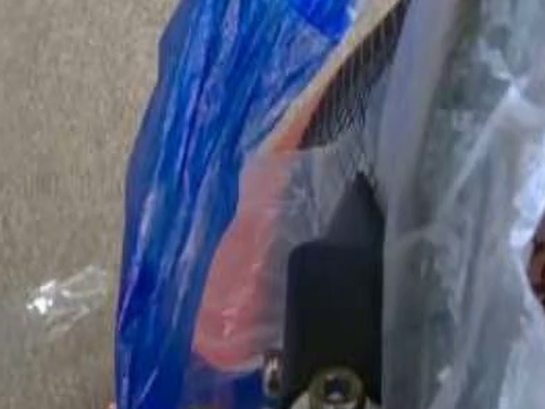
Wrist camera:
<question>Distance of the spot at [58, 353] from the lens (cm)? No need to be exact.</question>
<answer>41 centimetres</answer>
<question>How far is it from the spot at [58, 353] over to the spot at [79, 279] (cm)? No need to be exact.</question>
<answer>4 centimetres</answer>
<question>Range to the spot at [71, 281] (cm)? No need to be exact.</question>
<answer>42 centimetres</answer>
<question>Could you estimate how far the spot at [79, 279] is from the camera (cm)? No need to be exact.</question>
<answer>42 centimetres</answer>
<question>distance camera the spot at [39, 96]
Give it in cm. No need to be exact.</question>
<answer>43 centimetres</answer>
<question>Range to the spot at [83, 400] (cm)? No need to be exact.</question>
<answer>41 centimetres</answer>
<question>What depth would a depth sensor at the camera report for the spot at [36, 170] (cm)? No need to be exact.</question>
<answer>42 centimetres</answer>
